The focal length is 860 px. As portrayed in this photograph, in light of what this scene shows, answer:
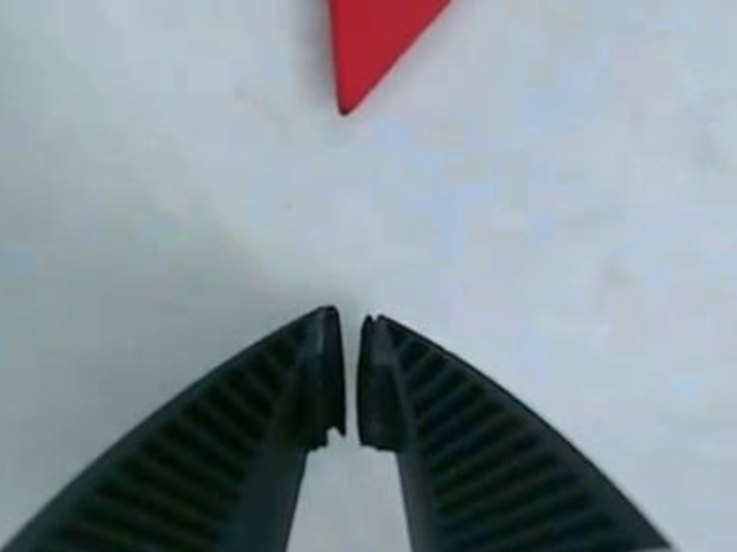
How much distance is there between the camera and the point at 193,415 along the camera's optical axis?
4.18 inches

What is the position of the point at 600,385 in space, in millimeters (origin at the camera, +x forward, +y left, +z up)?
(139, -38, -18)

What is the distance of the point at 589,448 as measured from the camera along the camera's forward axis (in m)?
0.14

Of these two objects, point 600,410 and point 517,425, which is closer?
point 517,425

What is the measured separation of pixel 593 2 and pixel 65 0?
0.238 feet

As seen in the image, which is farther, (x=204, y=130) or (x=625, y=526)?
(x=204, y=130)

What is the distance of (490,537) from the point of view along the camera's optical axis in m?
0.09

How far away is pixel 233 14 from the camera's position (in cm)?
11.7

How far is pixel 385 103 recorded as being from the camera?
0.12 meters

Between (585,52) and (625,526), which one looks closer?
(625,526)

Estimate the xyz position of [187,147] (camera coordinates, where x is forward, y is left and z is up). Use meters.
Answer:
(0.124, 0.026, 0.019)

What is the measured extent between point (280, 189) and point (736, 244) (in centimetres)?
7.0

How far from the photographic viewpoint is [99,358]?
13.5cm

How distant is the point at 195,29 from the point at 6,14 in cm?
2.5

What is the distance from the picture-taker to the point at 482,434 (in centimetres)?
10.2

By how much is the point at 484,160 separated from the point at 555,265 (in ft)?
0.07

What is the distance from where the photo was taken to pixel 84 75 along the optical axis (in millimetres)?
120
